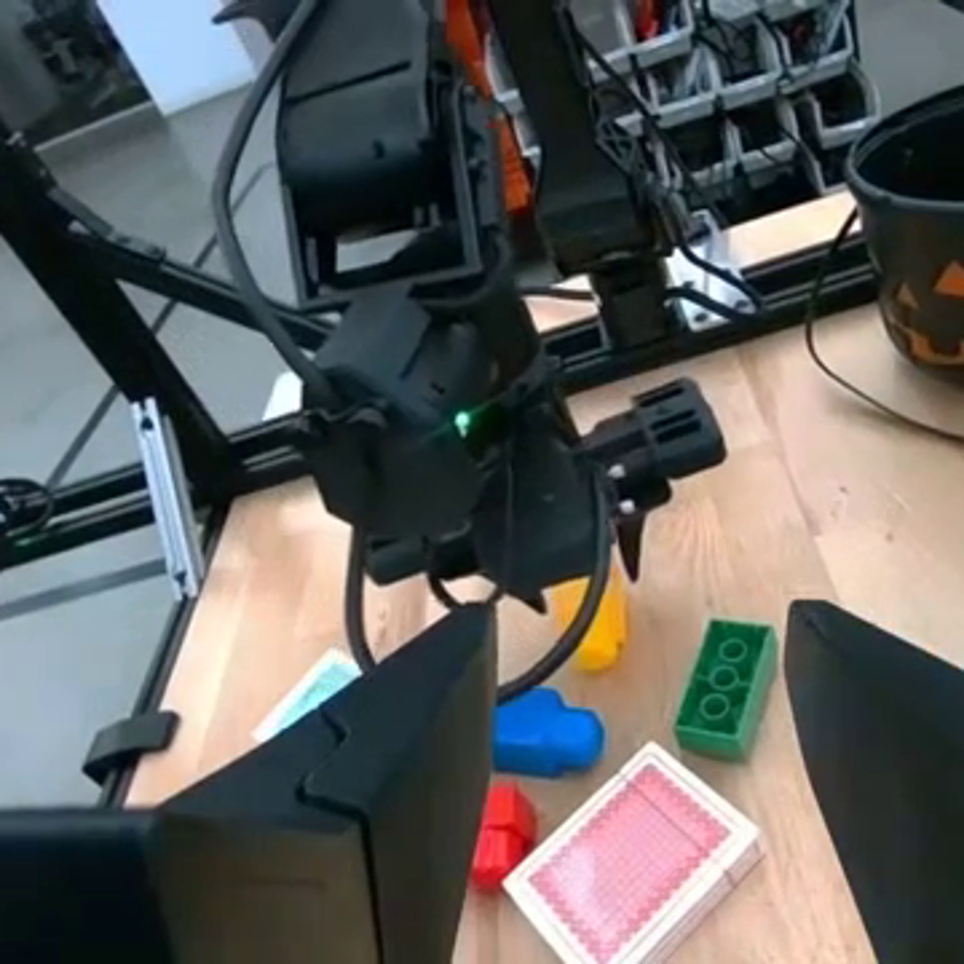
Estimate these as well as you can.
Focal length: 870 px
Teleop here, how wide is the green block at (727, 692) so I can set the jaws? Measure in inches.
approximately 1.4 inches
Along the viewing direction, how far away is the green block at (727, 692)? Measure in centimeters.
approximately 40.0 centimeters
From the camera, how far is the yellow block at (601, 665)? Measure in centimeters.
approximately 45.0 centimeters
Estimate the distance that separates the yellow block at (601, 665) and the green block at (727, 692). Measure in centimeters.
approximately 7.5 centimeters
